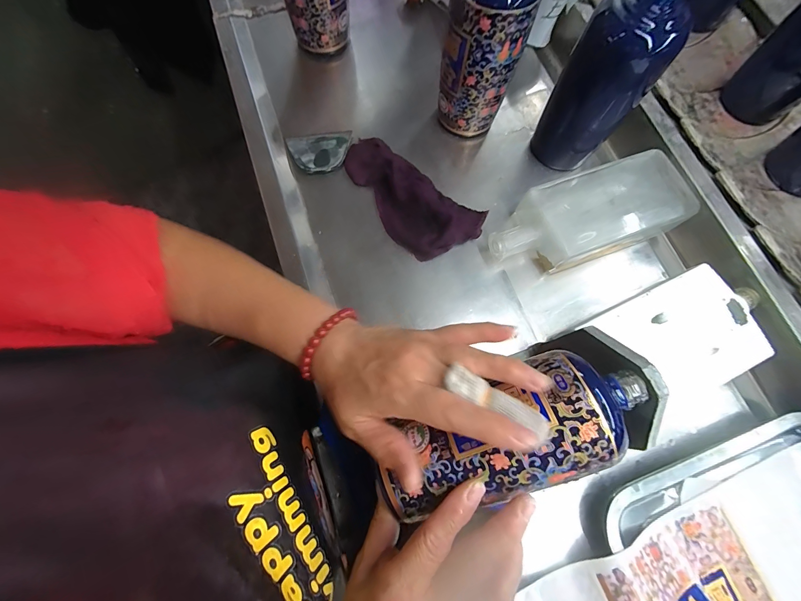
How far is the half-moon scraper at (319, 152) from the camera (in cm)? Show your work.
Opposite edges: (286, 147), (353, 139)
Real span ≈ 8.4 cm
Apparent span = √((353 - 286)² + (147 - 139)²) = 67 px
Focal length ≈ 340 px
Depth = focal length · real span / apparent span = 340 · 8.4 / 67 = 42.6 cm
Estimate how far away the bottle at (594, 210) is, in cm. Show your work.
Opposite edges: (488, 250), (684, 179)
Real span ≈ 23.7 cm
Apparent span = √((684 - 488)² + (250 - 179)²) = 208 px
Depth = focal length · real span / apparent span = 340 · 23.7 / 208 = 38.7 cm
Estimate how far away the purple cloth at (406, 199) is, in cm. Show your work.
Opposite edges: (348, 150), (477, 238)
Real span ≈ 18.2 cm
Apparent span = √((477 - 348)² + (238 - 150)²) = 156 px
Depth = focal length · real span / apparent span = 340 · 18.2 / 156 = 39.7 cm
